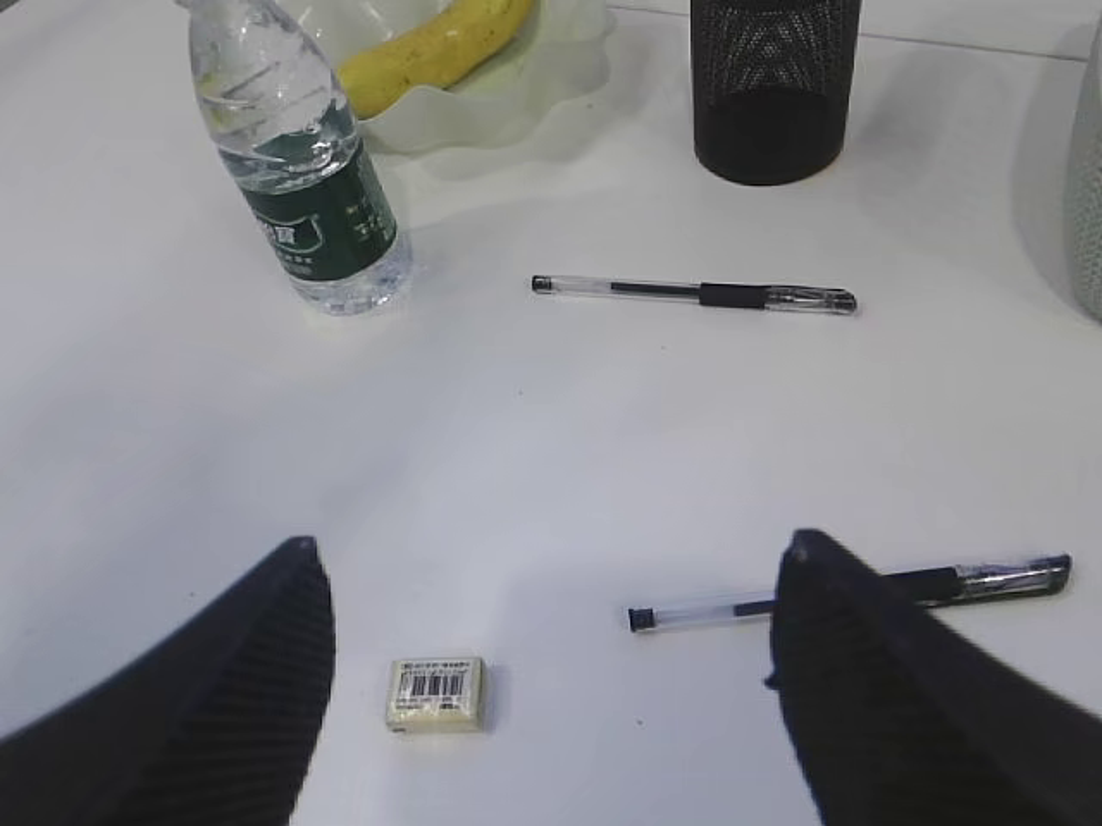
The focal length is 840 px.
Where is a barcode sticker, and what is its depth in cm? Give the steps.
Location: (434, 694)
Edge pixels: (389, 697), (487, 693)
Size in the image = √((487 − 389)² + (697 − 693)²) = 98 px
True size ≈ 3.3 cm
Depth = focal length × true size ÷ size in the image = 840 × 3.3 ÷ 98 = 28.3 cm
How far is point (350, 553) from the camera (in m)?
0.342
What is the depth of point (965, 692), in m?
0.078
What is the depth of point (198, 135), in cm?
56.4
